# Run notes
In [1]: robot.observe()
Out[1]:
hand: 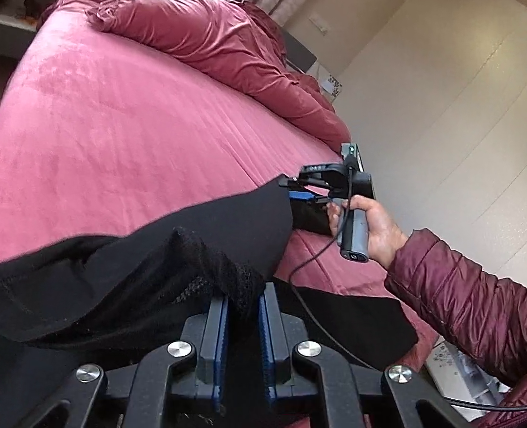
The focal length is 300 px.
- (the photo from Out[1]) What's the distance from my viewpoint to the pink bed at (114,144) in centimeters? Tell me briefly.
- 42.0cm.
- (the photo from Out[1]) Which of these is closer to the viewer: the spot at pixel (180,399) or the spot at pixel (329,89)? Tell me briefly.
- Looks like the spot at pixel (180,399).
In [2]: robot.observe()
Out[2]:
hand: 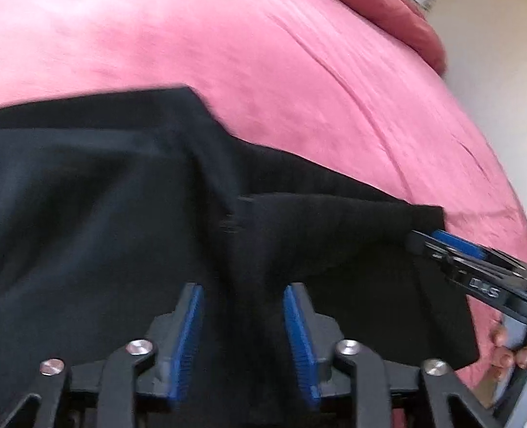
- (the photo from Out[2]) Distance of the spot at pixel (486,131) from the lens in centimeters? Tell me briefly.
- Close to 148.6cm.
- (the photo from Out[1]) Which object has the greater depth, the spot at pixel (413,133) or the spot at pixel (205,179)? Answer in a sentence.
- That's the spot at pixel (413,133).
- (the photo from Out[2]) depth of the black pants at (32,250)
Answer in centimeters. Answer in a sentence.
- The depth is 12.4cm.
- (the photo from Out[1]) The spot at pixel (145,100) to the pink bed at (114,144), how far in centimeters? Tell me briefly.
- Roughly 22.3cm.
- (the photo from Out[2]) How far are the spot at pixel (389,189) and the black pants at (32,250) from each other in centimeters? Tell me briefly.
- Approximately 34.2cm.
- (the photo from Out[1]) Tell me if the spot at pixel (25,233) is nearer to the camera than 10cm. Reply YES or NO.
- NO.
